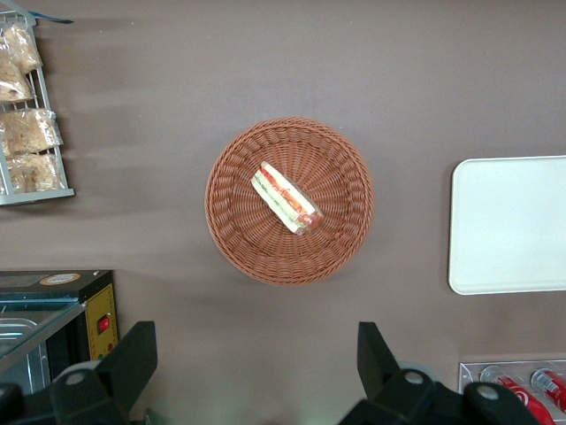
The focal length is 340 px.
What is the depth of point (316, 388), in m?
0.68
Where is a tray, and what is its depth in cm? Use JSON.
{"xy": [508, 226], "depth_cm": 63.4}
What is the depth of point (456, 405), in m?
0.10
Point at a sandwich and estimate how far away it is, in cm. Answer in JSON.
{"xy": [289, 200], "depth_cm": 54.8}
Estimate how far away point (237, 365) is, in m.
0.67
